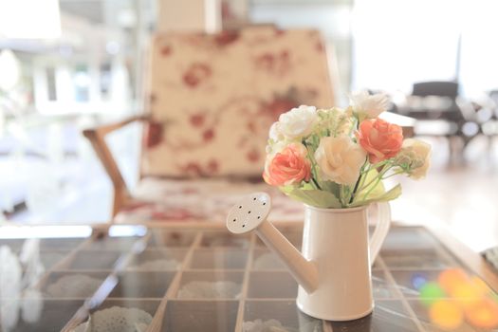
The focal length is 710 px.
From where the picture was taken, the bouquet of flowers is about 81.3 centimeters away.
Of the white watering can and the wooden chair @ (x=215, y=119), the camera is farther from the wooden chair.
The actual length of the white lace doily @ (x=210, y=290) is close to 8.6 centimeters.
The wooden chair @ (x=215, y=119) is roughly 71.4 centimeters across.
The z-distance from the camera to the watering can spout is 84.7 centimeters.
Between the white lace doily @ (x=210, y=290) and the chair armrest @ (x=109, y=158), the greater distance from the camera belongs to the chair armrest.
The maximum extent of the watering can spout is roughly 13.8 centimeters.
